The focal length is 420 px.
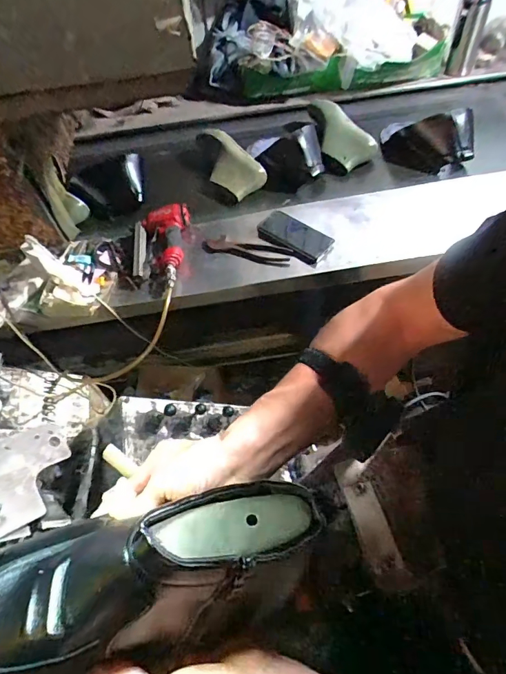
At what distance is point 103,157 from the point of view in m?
1.228

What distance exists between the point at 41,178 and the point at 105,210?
0.635ft

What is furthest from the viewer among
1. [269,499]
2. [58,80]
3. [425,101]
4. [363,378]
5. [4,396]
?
[425,101]

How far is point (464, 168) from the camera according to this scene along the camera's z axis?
42.77 inches

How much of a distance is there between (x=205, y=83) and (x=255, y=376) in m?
1.014

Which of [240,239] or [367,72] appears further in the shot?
[367,72]

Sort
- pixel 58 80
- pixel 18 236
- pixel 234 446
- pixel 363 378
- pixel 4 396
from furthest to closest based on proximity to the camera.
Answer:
1. pixel 18 236
2. pixel 4 396
3. pixel 58 80
4. pixel 363 378
5. pixel 234 446

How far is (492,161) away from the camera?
108.1 centimetres

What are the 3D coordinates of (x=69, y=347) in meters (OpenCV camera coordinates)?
(-0.622, 0.036, 1.428)

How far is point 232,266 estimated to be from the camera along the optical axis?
3.266 feet

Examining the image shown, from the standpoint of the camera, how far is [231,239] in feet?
3.389

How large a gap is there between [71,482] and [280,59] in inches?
48.24

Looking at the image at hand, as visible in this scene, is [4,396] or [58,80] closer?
[58,80]

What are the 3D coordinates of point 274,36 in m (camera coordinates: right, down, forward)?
(0.061, -0.875, 1.229)

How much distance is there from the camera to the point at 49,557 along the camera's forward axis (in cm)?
34.0

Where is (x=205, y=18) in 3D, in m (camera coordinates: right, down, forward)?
(-0.142, -0.942, 1.248)

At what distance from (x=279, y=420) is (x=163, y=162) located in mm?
991

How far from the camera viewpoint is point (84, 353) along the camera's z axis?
57.62 inches

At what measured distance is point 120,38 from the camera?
73.9cm

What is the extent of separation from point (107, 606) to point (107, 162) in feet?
3.911

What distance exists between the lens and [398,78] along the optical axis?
1198mm

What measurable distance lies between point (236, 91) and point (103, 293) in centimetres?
80.7

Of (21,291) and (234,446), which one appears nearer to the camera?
(234,446)
